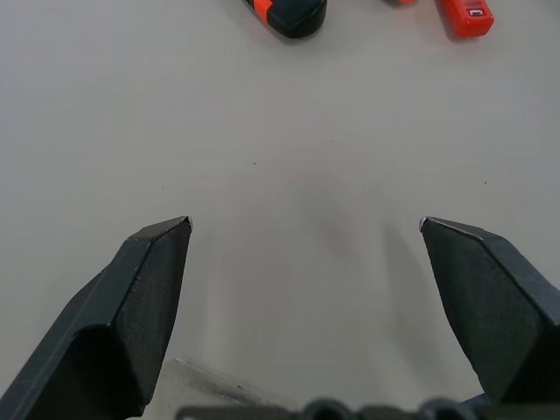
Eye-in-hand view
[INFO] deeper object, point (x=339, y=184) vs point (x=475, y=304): point (x=339, y=184)
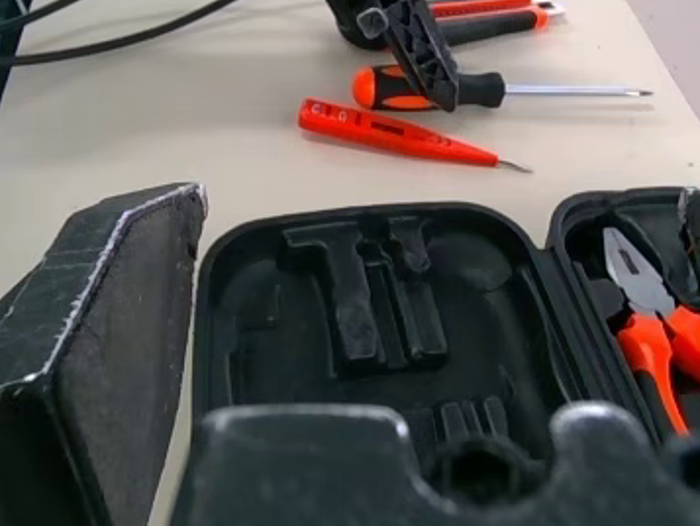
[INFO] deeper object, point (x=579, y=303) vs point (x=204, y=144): point (x=204, y=144)
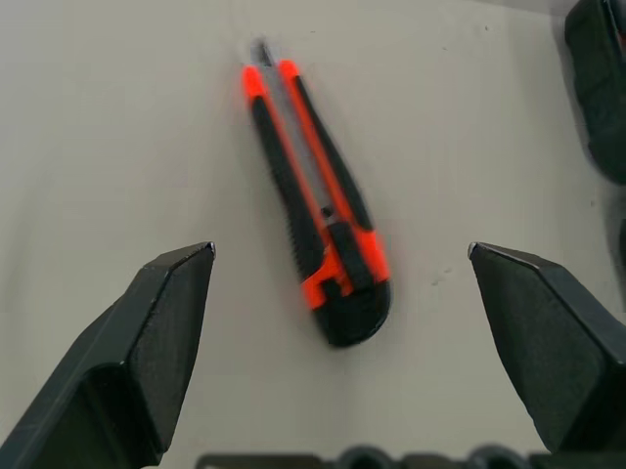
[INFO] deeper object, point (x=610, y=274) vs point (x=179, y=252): point (x=610, y=274)
